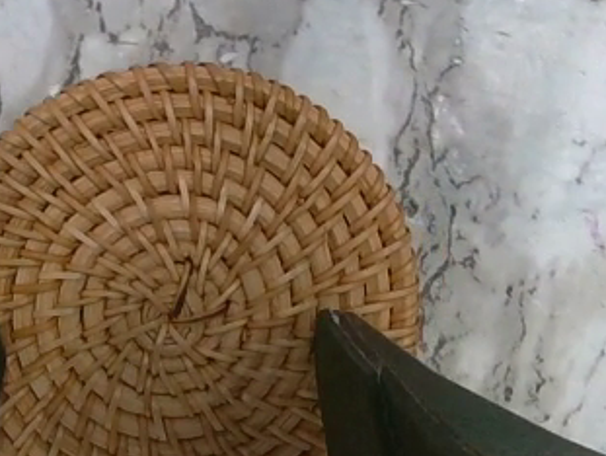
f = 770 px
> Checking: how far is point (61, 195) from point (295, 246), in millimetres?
46
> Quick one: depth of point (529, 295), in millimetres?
167
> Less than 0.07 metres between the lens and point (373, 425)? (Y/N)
N
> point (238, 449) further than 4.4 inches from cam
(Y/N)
Y
